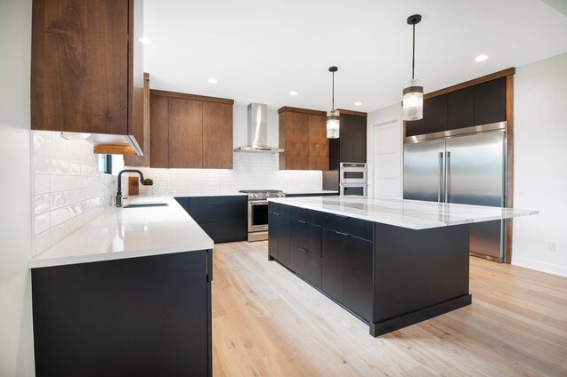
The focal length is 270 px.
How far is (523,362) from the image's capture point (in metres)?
1.66

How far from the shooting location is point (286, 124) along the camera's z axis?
5.41 metres

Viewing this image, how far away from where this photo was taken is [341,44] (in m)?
2.93

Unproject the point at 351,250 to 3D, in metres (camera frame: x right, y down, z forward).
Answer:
(0.53, 0.48, 2.13)

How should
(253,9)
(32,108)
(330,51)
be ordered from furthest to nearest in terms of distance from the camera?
(330,51)
(253,9)
(32,108)

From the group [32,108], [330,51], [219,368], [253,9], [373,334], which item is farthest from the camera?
[330,51]

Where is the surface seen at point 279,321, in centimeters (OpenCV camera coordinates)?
(-3, 105, 215)

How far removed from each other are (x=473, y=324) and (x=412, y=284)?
577mm

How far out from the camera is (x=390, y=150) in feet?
17.8

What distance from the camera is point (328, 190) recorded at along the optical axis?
19.6 feet

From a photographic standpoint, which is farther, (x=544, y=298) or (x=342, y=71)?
(x=342, y=71)

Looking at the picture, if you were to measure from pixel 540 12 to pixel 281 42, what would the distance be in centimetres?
233

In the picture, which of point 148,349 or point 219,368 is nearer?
point 148,349

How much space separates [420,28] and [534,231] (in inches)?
113

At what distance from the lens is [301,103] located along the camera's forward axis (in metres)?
5.21

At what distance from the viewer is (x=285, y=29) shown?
265cm

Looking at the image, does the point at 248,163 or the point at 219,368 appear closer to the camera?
the point at 219,368

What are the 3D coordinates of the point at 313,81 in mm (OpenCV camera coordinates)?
(450, -1593, 4034)

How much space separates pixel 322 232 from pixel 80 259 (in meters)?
1.90

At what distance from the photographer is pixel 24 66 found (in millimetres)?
884

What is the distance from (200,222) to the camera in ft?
14.6

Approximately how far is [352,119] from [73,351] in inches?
224

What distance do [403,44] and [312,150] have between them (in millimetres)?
2952
